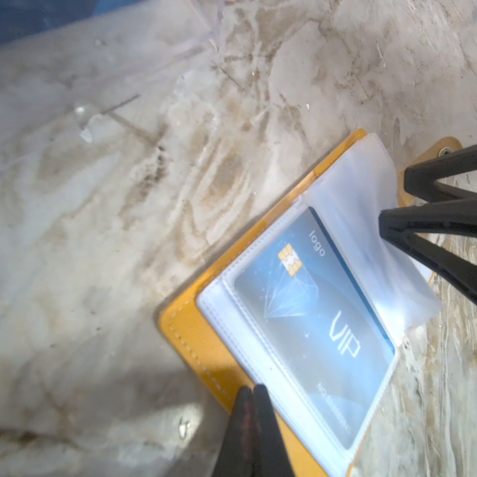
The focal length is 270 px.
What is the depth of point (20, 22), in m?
0.08
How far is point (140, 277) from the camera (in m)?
0.09
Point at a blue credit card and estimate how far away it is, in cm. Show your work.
Position in the image: (297, 289)
Endpoints: (270, 243), (372, 403)
Apparent span = √((372 − 270)² + (403 − 243)²) = 190 px
Real span ≈ 8.5 cm
Distance from the camera = focal length × real span ÷ apparent span = 270 × 8.5 ÷ 190 = 12.1 cm
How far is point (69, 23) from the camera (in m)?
0.09
